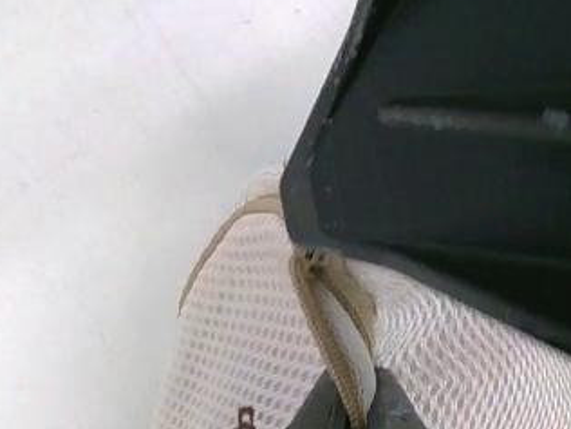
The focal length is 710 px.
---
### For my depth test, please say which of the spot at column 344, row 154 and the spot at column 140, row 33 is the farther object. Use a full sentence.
Between the spot at column 344, row 154 and the spot at column 140, row 33, the one lying at greater depth is the spot at column 140, row 33.

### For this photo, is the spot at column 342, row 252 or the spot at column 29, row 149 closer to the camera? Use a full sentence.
Comparing how far the spot at column 342, row 252 and the spot at column 29, row 149 are from the camera, the nearer is the spot at column 342, row 252.

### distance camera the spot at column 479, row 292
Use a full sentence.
Seen from the camera, the spot at column 479, row 292 lies at a depth of 84 mm.

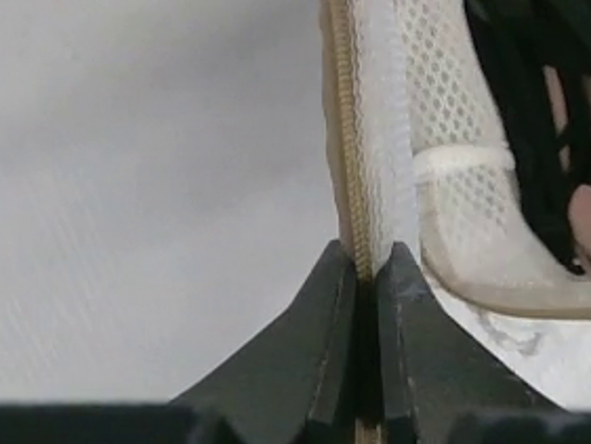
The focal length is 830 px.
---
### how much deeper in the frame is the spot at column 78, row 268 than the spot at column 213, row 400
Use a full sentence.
Measured from the camera, the spot at column 78, row 268 sits behind the spot at column 213, row 400 by 298 mm.

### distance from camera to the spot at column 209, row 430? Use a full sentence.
The distance between the camera and the spot at column 209, row 430 comes out to 40 mm.

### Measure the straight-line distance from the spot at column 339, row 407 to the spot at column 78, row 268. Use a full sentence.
Measured point to point, the spot at column 339, row 407 and the spot at column 78, row 268 are 307 mm apart.

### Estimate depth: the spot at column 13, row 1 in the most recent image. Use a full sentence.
The spot at column 13, row 1 in the most recent image is at a depth of 368 mm.

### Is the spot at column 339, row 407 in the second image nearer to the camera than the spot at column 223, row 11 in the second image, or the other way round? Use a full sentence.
Between the spot at column 223, row 11 in the second image and the spot at column 339, row 407 in the second image, the one closer to the camera is the spot at column 339, row 407 in the second image.

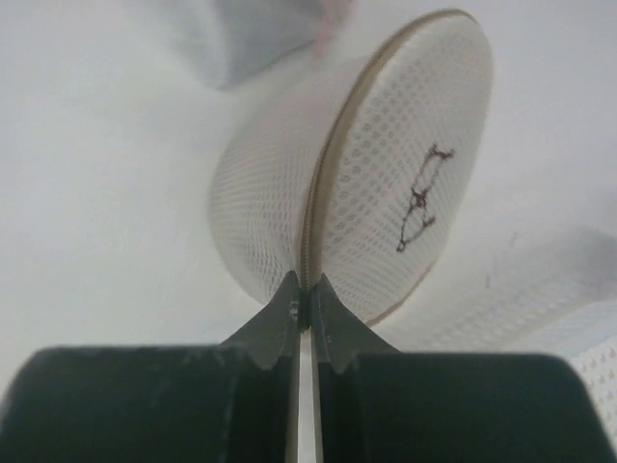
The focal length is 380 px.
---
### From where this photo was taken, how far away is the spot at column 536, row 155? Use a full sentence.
The camera sees the spot at column 536, row 155 at a depth of 330 mm.

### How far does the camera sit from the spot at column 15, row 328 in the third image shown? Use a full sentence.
The depth of the spot at column 15, row 328 in the third image shown is 323 mm.

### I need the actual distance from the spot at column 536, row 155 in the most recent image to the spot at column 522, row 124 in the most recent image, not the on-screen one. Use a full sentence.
The distance of the spot at column 536, row 155 in the most recent image from the spot at column 522, row 124 in the most recent image is about 30 mm.

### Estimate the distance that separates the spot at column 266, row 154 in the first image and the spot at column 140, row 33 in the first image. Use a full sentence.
The distance of the spot at column 266, row 154 in the first image from the spot at column 140, row 33 in the first image is about 87 mm.

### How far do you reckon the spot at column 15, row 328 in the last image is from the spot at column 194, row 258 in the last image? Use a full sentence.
The spot at column 15, row 328 in the last image and the spot at column 194, row 258 in the last image are 166 mm apart.

